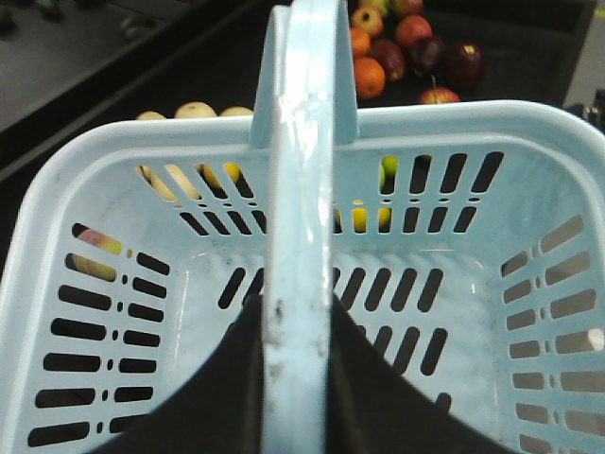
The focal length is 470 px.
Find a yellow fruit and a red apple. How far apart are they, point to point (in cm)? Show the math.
Yellow fruit: at (196, 109), depth ≈ 82.1 cm
Red apple: at (438, 95), depth ≈ 81.8 cm
Offset in the image plane ≈ 42.3 cm
Depth offset = 82.1 − 81.8 = 0.3 cm
Straight-line distance = √(offset in the image plane² + depth offset²) = √(42.3² + 0.3²) = 42.3 cm
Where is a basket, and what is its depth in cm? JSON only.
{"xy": [463, 260], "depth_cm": 32.3}
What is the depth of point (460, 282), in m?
0.318
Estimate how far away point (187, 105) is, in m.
0.842
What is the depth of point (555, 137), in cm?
20.2
